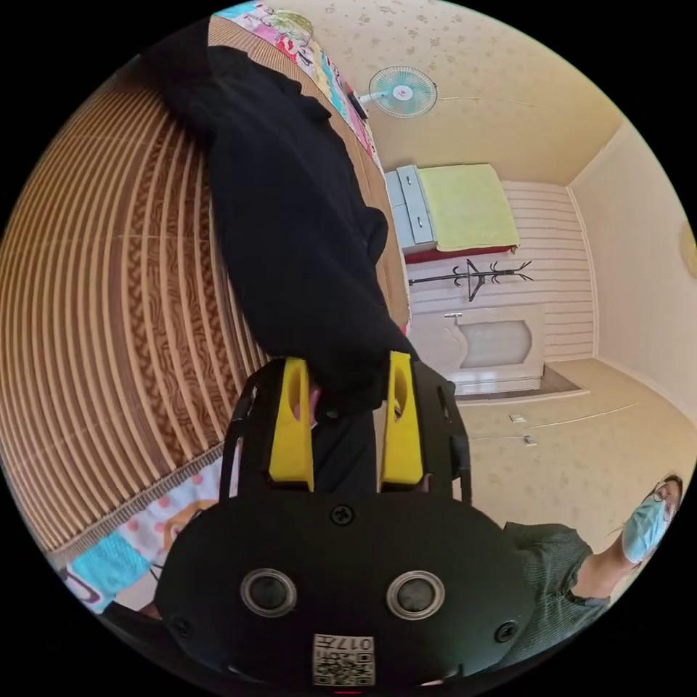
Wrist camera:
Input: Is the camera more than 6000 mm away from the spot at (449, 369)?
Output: no
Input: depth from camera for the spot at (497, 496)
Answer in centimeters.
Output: 67.8 cm
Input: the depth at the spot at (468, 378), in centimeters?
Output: 239.7 cm
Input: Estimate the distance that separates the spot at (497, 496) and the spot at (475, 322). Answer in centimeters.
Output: 200.5 cm
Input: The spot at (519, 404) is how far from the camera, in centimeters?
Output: 133.3 cm
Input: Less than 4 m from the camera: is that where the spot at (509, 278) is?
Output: yes
